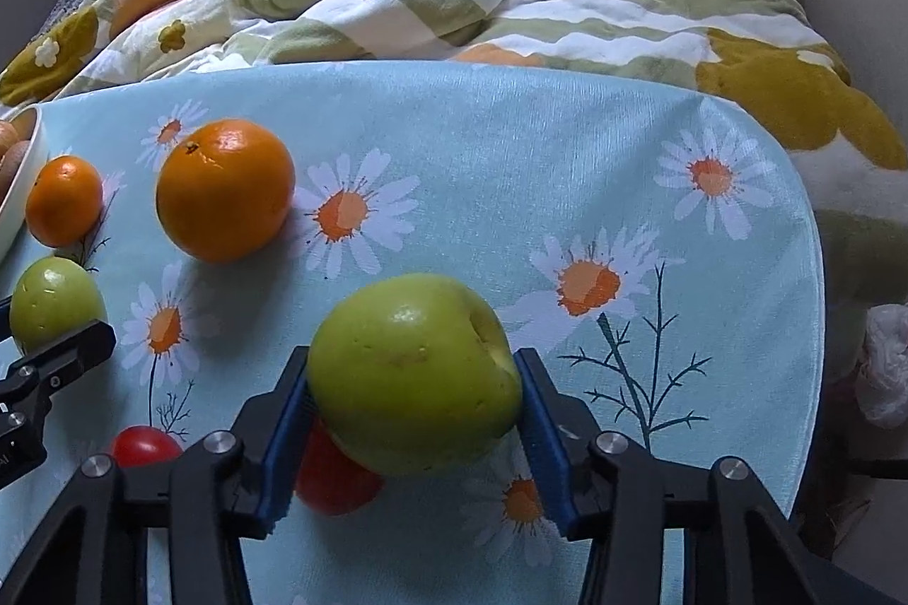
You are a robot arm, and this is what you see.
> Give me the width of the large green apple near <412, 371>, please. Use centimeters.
4.8 centimeters
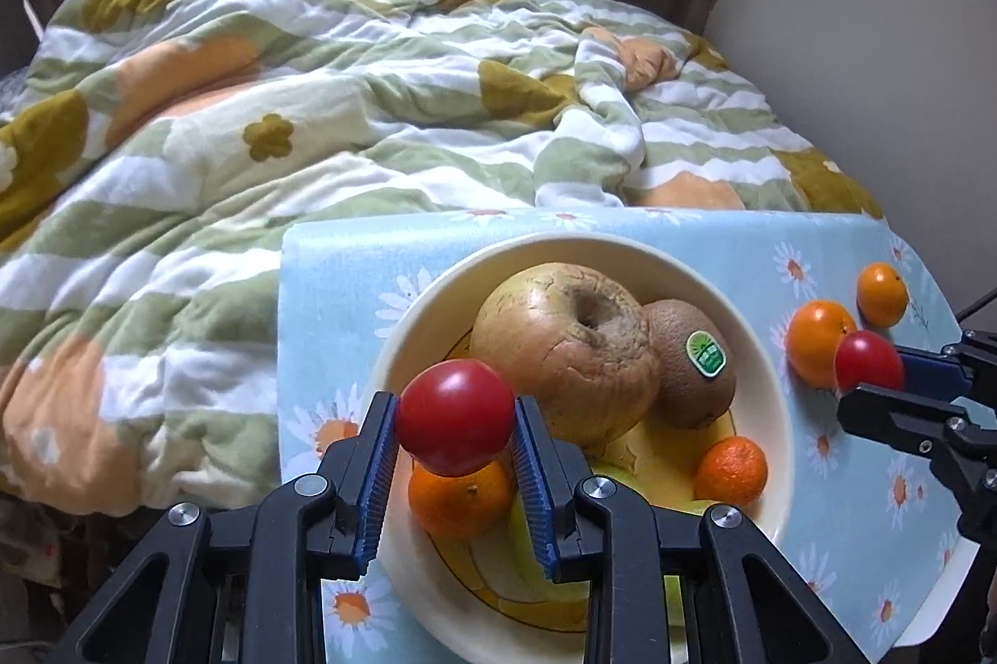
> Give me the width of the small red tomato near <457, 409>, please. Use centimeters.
3.2 centimeters
